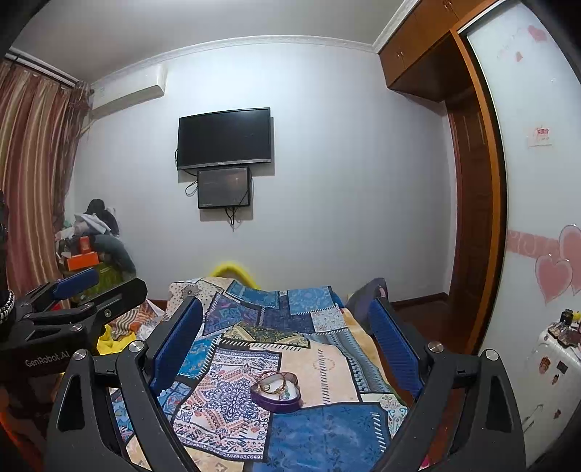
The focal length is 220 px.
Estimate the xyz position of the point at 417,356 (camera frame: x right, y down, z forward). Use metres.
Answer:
(0.059, 0.051, 0.076)

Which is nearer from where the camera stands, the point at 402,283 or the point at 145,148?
the point at 145,148

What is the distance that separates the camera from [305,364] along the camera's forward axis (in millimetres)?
481

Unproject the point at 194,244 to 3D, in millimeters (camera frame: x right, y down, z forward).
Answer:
(-691, 29, 1664)

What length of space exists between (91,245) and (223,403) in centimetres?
164.4

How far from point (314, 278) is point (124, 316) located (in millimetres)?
1377

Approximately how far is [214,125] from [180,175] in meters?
0.466

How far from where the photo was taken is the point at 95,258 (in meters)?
1.253

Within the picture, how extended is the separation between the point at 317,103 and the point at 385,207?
3.314ft

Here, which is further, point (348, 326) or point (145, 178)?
point (145, 178)

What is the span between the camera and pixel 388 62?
1364 mm

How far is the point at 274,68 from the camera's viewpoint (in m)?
1.482

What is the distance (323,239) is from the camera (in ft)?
5.569

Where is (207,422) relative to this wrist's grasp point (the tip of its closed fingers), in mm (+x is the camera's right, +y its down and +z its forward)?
(-129, 274, 144)

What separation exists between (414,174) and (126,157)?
2.532 meters

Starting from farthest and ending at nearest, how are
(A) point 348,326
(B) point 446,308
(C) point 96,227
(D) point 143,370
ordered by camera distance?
(B) point 446,308 → (C) point 96,227 → (A) point 348,326 → (D) point 143,370

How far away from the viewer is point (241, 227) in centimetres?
166.1

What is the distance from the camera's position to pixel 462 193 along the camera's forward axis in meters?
1.533

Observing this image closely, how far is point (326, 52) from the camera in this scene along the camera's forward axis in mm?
1465

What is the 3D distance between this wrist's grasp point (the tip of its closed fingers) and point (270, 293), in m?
1.017

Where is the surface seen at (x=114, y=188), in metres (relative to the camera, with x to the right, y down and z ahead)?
(-1.504, -0.464, 1.559)

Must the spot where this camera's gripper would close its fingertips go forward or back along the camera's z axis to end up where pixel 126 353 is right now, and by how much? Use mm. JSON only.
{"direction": "back", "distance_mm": 55}

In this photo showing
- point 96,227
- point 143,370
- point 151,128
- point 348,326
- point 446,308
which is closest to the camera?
point 143,370

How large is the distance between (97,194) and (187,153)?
1.056m

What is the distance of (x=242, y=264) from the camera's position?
5.577 feet

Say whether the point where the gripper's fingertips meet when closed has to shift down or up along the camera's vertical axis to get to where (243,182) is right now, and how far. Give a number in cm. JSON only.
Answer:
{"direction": "up", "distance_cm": 44.5}
